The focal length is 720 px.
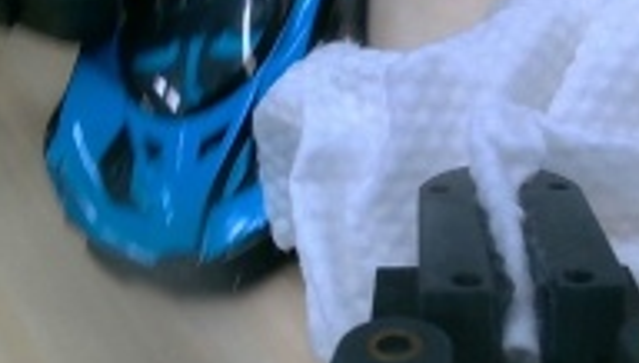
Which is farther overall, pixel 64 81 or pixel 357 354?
pixel 64 81

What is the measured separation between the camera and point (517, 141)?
0.09 m

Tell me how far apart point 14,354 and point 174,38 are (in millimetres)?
80

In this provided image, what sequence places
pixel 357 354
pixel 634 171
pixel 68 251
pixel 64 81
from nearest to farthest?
pixel 357 354
pixel 634 171
pixel 68 251
pixel 64 81

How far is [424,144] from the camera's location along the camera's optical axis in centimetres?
9.9

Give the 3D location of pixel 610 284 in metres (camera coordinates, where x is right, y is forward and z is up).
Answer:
(0.028, 0.066, -0.010)

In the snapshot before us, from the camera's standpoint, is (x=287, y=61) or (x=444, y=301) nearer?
(x=444, y=301)

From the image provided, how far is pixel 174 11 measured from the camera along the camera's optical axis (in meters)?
0.16

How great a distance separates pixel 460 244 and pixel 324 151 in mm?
40

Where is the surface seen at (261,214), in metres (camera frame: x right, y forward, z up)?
(-0.011, 0.147, -0.007)

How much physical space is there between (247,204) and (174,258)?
0.02 m

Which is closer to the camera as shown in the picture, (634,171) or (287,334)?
(634,171)

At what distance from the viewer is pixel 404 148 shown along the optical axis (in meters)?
0.10

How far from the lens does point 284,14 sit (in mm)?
158

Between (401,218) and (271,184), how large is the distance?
0.05m

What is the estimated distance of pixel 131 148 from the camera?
0.16 m

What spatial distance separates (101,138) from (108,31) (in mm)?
25

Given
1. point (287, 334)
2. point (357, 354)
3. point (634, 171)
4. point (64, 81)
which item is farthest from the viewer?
point (64, 81)

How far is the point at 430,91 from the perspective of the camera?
98 millimetres

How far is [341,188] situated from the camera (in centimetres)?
10.9

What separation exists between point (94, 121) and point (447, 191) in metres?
0.10

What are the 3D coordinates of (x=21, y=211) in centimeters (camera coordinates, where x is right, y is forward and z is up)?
(-7.4, 19.7, -0.8)

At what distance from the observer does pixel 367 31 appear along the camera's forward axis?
7.19 inches
